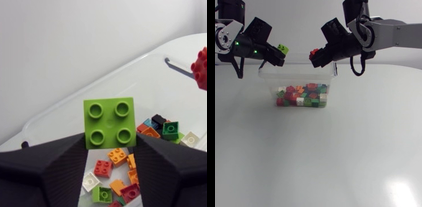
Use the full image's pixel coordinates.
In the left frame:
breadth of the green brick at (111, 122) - 30 millimetres.
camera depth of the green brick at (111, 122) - 95 millimetres.
